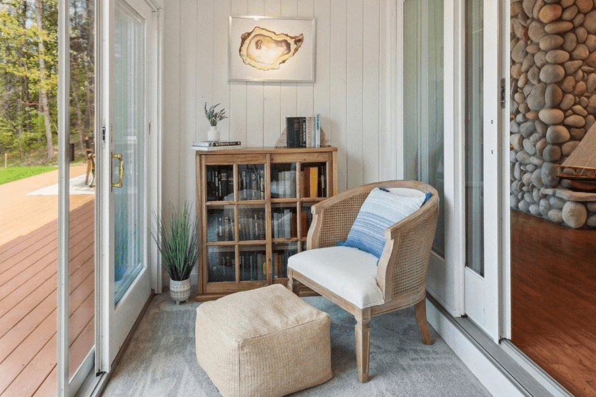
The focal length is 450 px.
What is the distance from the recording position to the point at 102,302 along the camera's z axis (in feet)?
7.14

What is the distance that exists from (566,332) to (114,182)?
8.11 feet

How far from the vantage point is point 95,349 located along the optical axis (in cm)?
219

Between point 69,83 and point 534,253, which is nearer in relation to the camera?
point 69,83

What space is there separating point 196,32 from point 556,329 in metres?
2.96

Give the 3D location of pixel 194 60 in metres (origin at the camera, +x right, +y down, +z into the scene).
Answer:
(-0.79, -1.05, 3.30)

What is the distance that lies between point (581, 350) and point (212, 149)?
7.63 ft

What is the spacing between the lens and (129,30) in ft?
8.22

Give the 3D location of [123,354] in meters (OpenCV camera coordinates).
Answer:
(-0.93, 0.82, 2.44)

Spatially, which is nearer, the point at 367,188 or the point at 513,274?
the point at 367,188

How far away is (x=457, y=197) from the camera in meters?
2.64

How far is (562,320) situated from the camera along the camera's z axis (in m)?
2.75

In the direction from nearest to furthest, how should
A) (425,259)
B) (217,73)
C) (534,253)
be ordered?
(425,259), (217,73), (534,253)

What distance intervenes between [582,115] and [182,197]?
4.43 m

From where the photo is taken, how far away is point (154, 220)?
320 centimetres

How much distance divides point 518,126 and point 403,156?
2.99 meters

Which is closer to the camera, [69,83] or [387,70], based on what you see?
[69,83]

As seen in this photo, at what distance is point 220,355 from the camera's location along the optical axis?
6.71 feet

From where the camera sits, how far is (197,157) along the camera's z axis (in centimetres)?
307

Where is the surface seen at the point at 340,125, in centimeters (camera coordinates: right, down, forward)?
(32, -57, 352)

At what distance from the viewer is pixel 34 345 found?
1724 mm

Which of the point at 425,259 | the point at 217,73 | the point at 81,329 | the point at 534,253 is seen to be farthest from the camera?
the point at 534,253

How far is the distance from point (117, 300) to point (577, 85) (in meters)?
5.09
